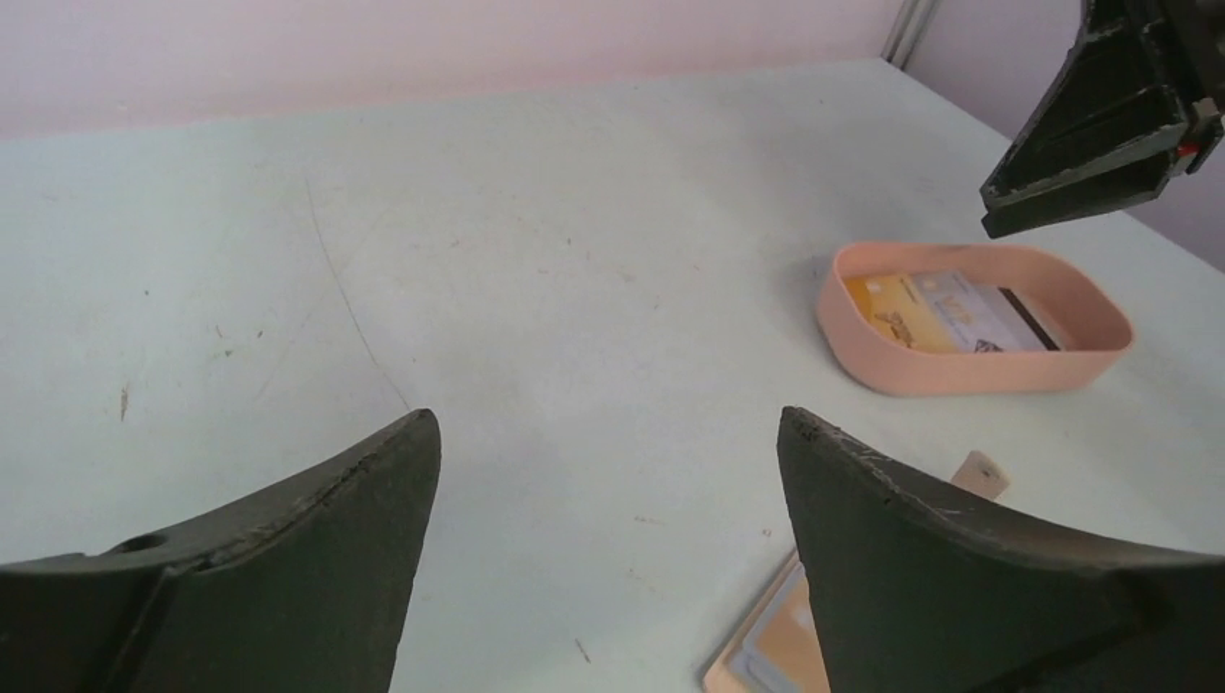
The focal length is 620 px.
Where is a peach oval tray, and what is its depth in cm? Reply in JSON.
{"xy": [899, 371], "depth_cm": 35.2}
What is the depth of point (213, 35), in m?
0.435
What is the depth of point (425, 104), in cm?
52.5
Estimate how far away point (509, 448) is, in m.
0.314
